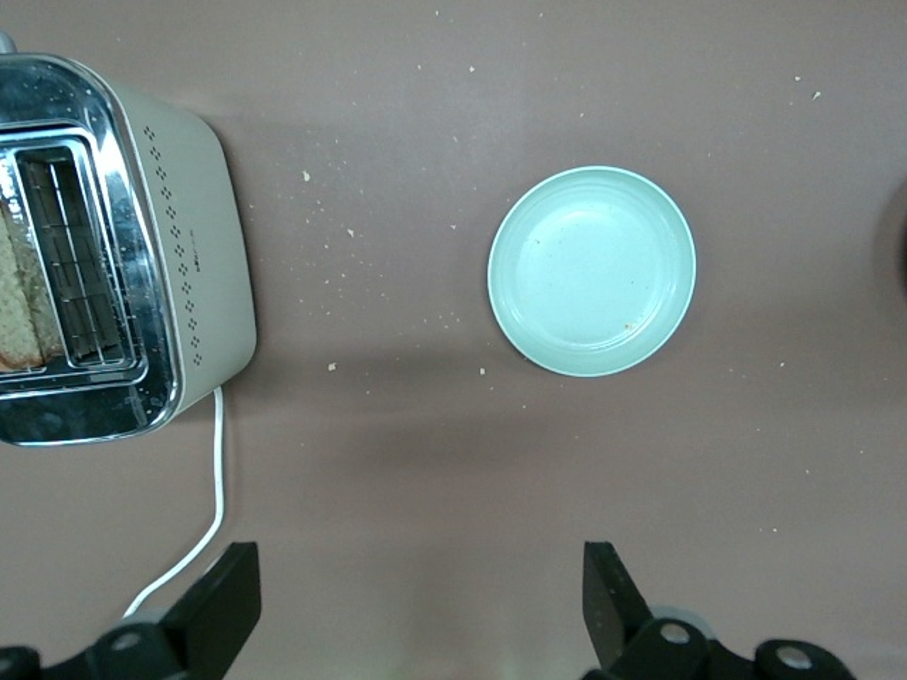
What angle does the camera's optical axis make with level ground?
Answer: roughly 78°
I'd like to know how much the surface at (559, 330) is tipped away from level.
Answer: roughly 4°
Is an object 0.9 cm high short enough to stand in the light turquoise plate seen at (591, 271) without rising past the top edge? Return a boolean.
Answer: true
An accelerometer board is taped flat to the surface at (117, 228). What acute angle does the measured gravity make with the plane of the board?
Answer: roughly 83°
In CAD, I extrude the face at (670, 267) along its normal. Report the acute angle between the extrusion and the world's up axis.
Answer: roughly 23°
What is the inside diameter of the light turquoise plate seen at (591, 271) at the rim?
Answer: roughly 18.4 cm
